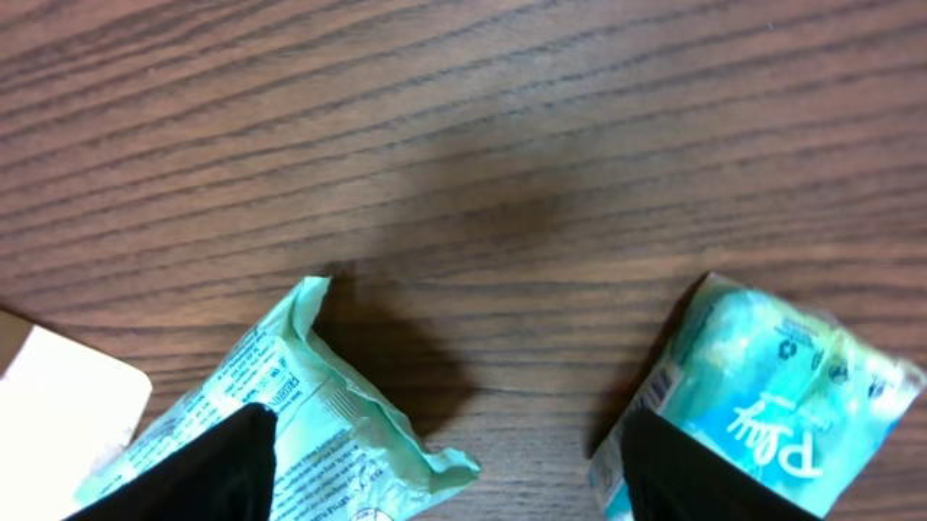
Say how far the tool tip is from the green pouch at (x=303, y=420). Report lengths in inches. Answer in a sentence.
From the fingertips, the distance to the green pouch at (x=303, y=420) comes to 2.0 in.

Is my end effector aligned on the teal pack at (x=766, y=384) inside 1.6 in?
no

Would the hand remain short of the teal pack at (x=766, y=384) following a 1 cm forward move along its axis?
yes

